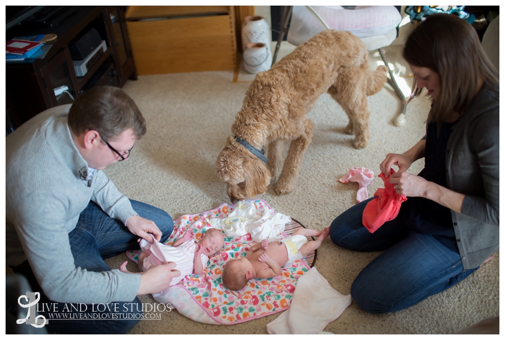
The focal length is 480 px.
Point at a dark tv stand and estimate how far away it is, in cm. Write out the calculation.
Position in the image: (60, 64)
Edges: (6, 100), (125, 25)
Size in pixels = sqrt((125 - 6)**2 + (100 - 25)**2) = 141 px
Real size ~ 78.0 cm
Depth = focal length * real size / size in pixels = 480 * 78.0 / 141 = 265.5 cm
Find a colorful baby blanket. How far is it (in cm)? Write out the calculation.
Position in the image: (210, 286)
Edges: (126, 255), (296, 283)
Size in pixels = sqrt((296 - 126)**2 + (283 - 255)**2) = 172 px
Real size ~ 68.5 cm
Depth = focal length * real size / size in pixels = 480 * 68.5 / 172 = 191.2 cm
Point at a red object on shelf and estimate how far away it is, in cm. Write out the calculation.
Position in the image: (20, 46)
Edges: (5, 48), (43, 43)
Size in pixels = sqrt((43 - 5)**2 + (48 - 43)**2) = 38 px
Real size ~ 19.4 cm
Depth = focal length * real size / size in pixels = 480 * 19.4 / 38 = 245.1 cm
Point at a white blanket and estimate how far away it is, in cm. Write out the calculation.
Position in the image: (310, 306)
Edges: (269, 333), (333, 289)
Size in pixels = sqrt((333 - 269)**2 + (333 - 289)**2) = 78 px
Real size ~ 30.3 cm
Depth = focal length * real size / size in pixels = 480 * 30.3 / 78 = 186.5 cm
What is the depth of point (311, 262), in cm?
203.7
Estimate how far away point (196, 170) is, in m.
2.619
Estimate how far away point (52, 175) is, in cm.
154.7
